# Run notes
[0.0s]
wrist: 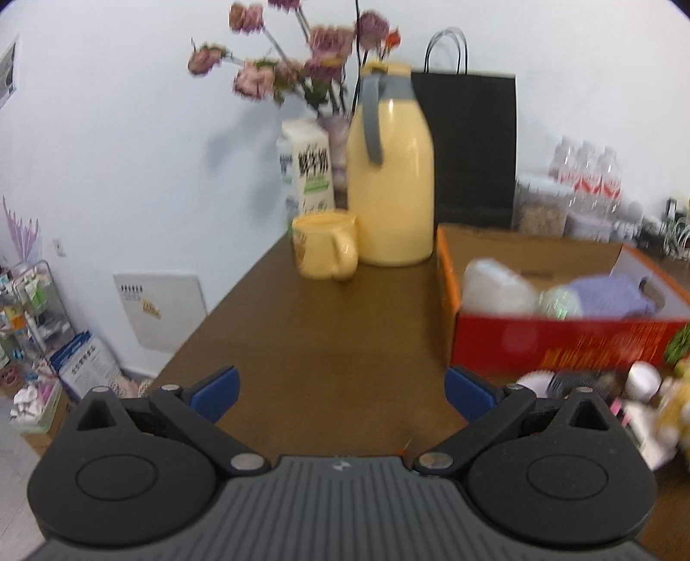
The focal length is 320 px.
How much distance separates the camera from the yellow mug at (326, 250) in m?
I'd say 0.440 metres.
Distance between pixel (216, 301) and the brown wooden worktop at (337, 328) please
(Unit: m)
That's roughly 0.680 metres.
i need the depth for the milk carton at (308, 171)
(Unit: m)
Somewhere near 0.523 metres.
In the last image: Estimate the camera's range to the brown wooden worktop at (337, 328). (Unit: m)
Depth: 0.355 metres.
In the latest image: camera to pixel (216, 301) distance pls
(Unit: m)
Roughly 0.922 metres.
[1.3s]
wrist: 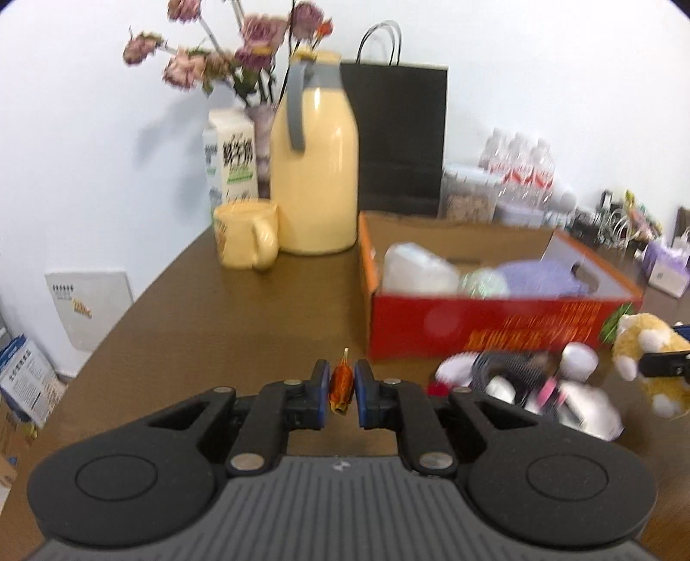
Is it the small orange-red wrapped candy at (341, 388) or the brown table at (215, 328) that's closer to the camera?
It looks like the small orange-red wrapped candy is nearer.
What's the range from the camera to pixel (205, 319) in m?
I'd say 0.329 metres.
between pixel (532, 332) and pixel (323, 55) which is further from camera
Pixel (323, 55) is further.
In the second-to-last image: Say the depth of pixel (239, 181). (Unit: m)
Its depth is about 0.737 metres.
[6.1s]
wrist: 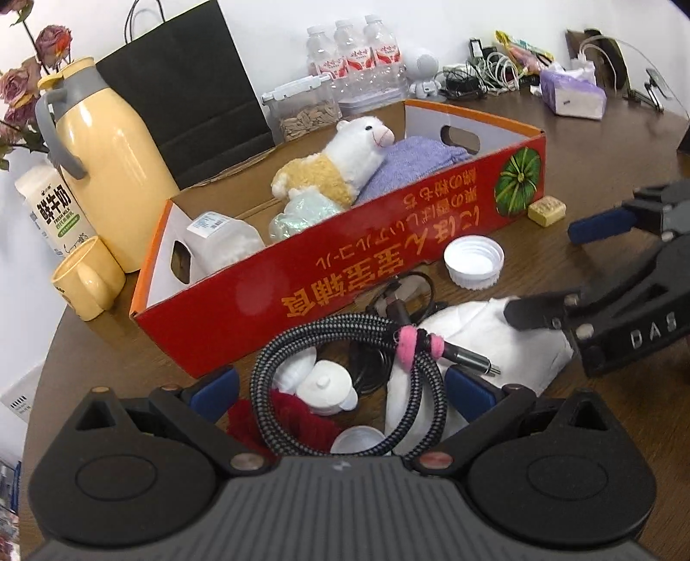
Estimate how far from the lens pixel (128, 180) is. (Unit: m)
Its depth is about 0.319 metres.
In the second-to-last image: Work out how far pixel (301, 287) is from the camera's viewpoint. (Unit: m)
The depth is 0.395 metres.
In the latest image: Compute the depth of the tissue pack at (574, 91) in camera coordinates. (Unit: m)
It's about 0.358 metres away.
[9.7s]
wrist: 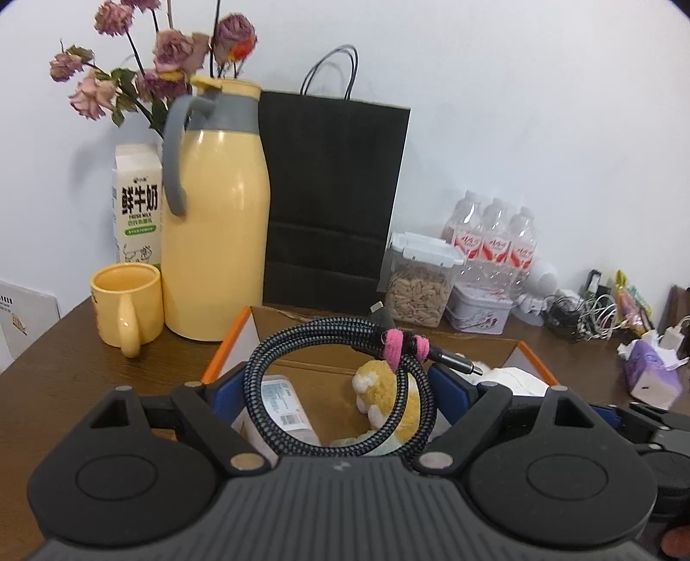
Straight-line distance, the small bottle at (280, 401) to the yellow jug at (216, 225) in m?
They're about 0.204 metres apart.
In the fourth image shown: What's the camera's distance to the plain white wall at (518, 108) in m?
Depth: 0.485 metres.
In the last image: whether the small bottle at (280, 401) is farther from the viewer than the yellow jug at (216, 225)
no
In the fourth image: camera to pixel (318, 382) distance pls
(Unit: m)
Its depth is about 0.338 metres.
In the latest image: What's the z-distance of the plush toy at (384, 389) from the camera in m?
The plush toy at (384, 389) sits about 0.261 metres away.
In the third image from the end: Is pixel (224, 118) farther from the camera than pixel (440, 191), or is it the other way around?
Pixel (440, 191) is farther.
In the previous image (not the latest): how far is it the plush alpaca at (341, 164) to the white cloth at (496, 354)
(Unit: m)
My estimate is 0.203 metres.
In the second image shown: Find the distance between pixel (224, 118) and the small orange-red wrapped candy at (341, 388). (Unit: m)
About 0.516 metres apart.
